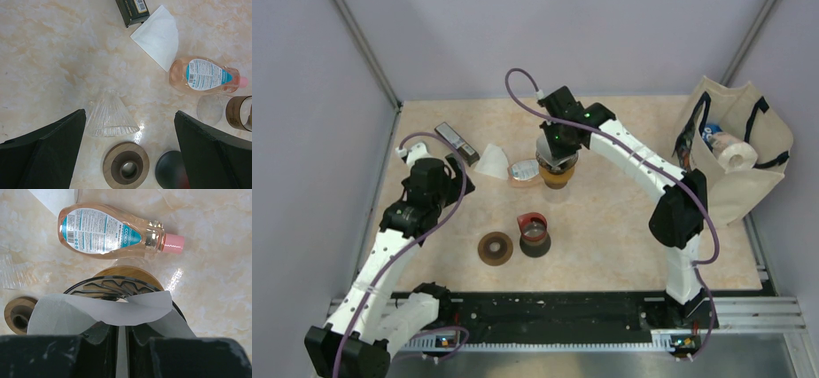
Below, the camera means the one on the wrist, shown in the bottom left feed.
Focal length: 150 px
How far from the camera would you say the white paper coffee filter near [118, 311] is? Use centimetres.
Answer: ~10.1 centimetres
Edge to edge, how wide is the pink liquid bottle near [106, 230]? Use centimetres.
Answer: ~7.7 centimetres
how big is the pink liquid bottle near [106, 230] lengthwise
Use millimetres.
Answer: ~187 millimetres
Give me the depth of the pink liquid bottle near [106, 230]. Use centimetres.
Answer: ~23.6 centimetres
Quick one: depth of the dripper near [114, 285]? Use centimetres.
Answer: ~10.5 centimetres
